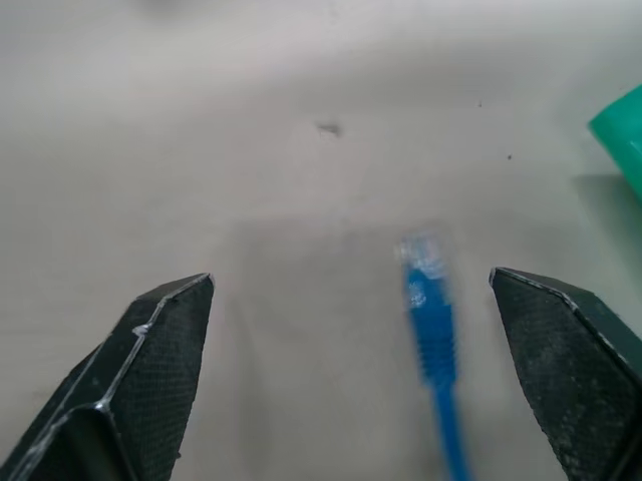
Query: Which has the larger distance to the camera, the point at (324, 69) or the point at (530, 322)? Reply in plain English.
Result: The point at (324, 69) is deeper.
Query: The point at (600, 464) to the point at (324, 69), how far? No need to be exact. Reply in plain English.
Result: 136 millimetres or so.
Query: Less than 50 millimetres between the lens and the point at (600, 464)? True or false?
Result: false
Query: How far is the point at (310, 206) from me, looking through this camera? No need to be exact. Reply in plain English.
Result: 127 millimetres, roughly.
Query: How much more remote from the camera is the point at (623, 122) than the point at (165, 296)? No need to be exact. Reply in plain English.
Result: 42 millimetres behind.
Query: Tell me the distance between the point at (623, 122) and the point at (167, 368). No need to be exact. Reply in plain English.
Result: I'd say 141 millimetres.
